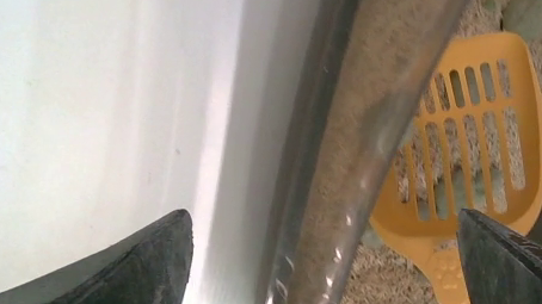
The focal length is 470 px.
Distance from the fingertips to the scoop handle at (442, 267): 10.9cm.
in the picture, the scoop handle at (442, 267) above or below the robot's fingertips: Below.
